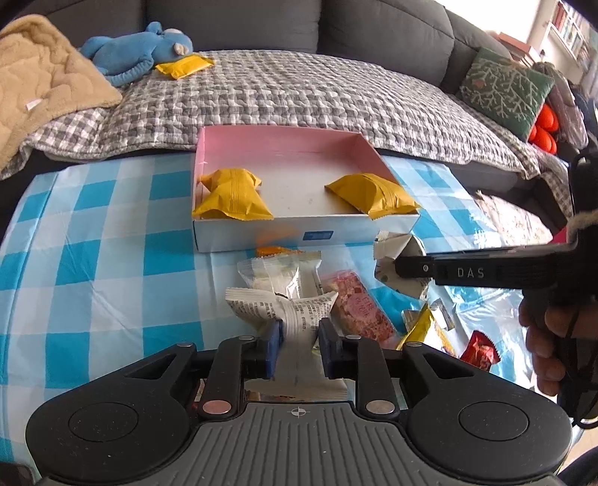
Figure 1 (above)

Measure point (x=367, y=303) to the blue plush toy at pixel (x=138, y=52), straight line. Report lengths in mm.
~705 mm
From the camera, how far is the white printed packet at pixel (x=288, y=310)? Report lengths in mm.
~139 mm
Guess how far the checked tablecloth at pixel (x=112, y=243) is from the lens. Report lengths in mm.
~260 mm
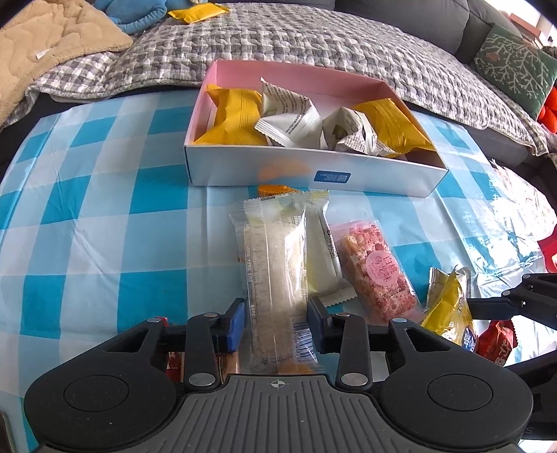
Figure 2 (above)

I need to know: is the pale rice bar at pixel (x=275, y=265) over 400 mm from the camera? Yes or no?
No
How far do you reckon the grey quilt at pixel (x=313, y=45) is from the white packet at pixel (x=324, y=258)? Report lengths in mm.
~358 mm
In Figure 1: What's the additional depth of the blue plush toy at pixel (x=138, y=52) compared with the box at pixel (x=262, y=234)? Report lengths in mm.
~158 mm
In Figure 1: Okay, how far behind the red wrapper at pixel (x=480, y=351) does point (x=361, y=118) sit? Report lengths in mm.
~233 mm
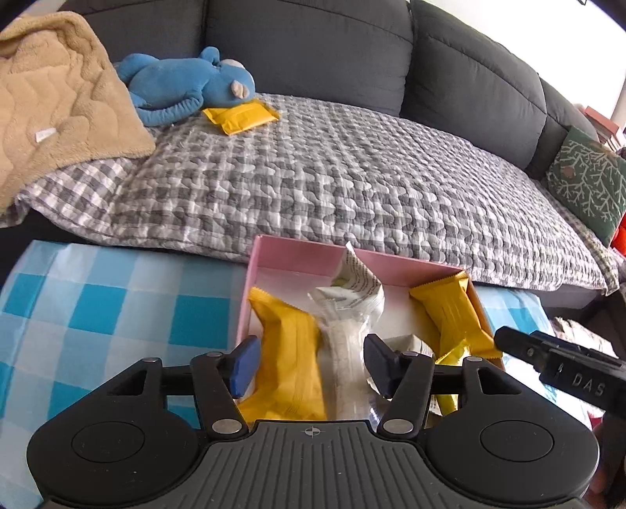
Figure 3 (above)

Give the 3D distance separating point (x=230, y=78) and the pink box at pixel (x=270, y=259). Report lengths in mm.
~397 mm
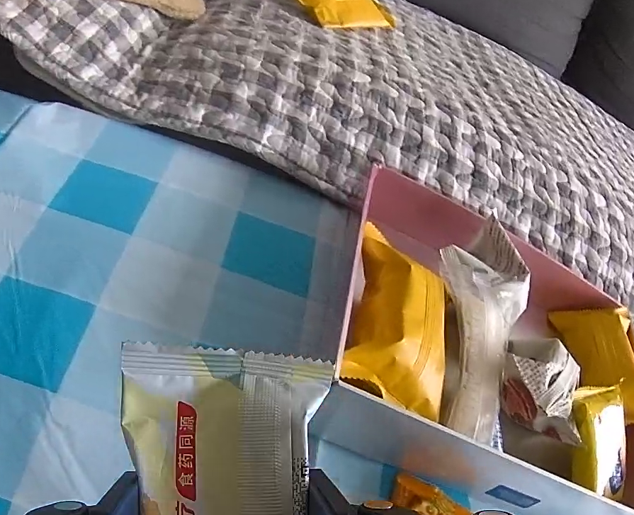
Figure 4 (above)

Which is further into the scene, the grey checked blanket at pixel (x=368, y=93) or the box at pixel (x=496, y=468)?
The grey checked blanket
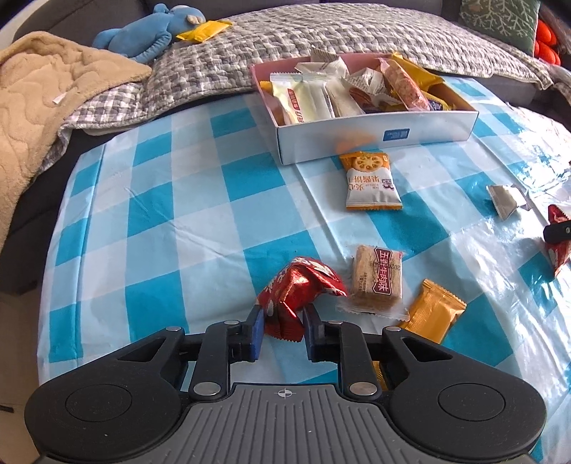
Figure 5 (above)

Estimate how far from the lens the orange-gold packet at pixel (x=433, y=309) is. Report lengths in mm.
~166 mm
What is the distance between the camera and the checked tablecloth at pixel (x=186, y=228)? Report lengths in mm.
~231 mm
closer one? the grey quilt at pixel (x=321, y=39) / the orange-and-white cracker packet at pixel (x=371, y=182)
The orange-and-white cracker packet
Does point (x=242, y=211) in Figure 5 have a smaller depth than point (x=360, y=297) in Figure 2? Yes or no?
No
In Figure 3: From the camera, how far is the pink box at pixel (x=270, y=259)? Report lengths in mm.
~306 mm
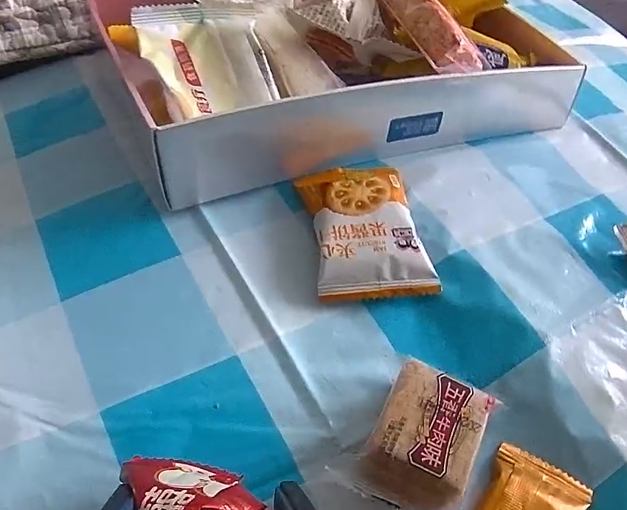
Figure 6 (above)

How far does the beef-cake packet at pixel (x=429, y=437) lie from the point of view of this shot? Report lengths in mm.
~166 mm
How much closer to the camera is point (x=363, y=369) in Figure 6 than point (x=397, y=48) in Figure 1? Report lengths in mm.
556 mm
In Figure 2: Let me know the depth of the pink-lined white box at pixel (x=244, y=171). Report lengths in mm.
~211 mm
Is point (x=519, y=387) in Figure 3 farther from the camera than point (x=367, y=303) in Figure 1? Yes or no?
No
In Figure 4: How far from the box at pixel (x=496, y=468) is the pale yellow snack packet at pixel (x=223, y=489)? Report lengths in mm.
~166 mm
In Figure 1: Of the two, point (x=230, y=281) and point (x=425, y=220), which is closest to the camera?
Point (x=230, y=281)
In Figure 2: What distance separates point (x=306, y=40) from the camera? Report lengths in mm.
~326 mm
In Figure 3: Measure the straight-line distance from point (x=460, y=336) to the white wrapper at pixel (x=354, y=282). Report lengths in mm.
~119 mm
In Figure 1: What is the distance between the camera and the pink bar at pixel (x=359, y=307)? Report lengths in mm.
~238 mm
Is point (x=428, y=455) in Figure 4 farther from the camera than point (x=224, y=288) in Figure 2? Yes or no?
Yes
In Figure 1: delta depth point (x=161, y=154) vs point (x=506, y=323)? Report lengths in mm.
~80 mm
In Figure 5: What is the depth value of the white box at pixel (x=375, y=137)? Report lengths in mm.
~247 mm
